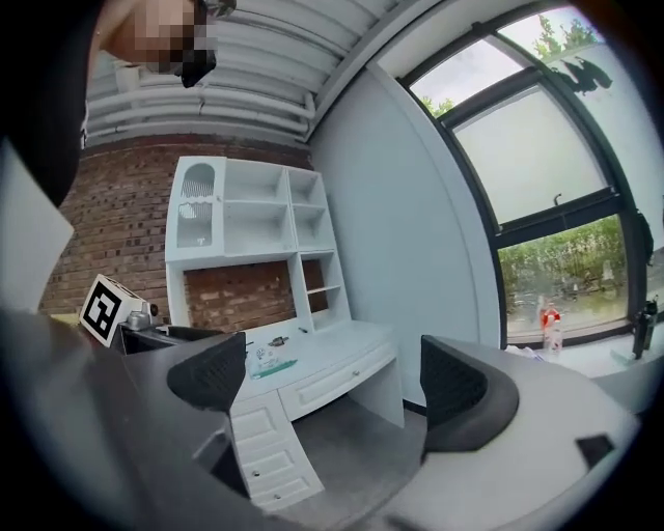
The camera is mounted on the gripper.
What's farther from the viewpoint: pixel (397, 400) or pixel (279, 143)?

It would be pixel (279, 143).

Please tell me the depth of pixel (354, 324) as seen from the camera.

The depth is 95.1 cm.

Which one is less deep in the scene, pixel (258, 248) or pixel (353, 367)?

Should be pixel (353, 367).

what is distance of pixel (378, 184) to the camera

Somewhere near 93.1 cm.

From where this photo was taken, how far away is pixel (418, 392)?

73.8 cm, roughly.

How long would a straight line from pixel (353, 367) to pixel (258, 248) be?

Looks like 92.5 cm.

